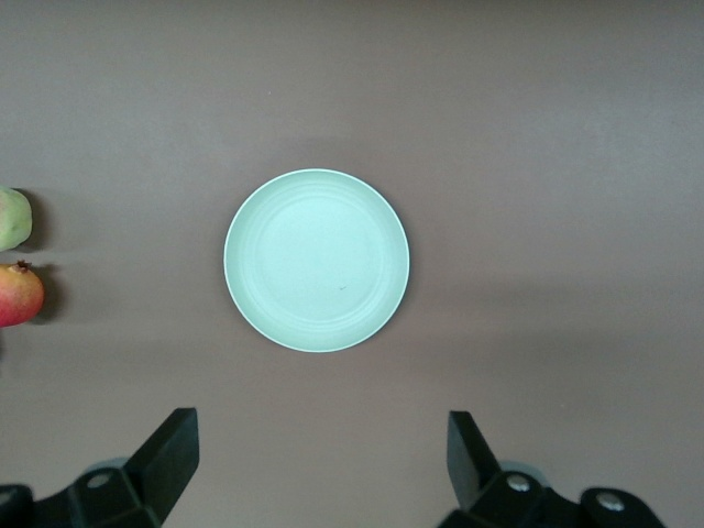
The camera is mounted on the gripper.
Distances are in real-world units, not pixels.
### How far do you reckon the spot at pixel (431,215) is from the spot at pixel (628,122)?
10.5 inches or so.

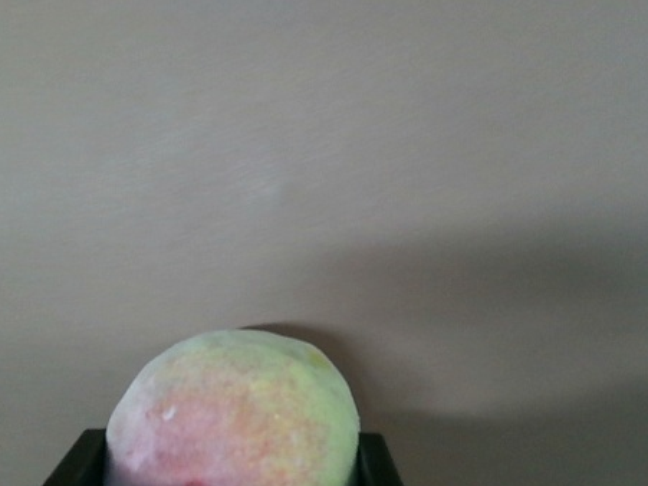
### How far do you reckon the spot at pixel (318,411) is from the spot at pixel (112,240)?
3.9 inches or so.

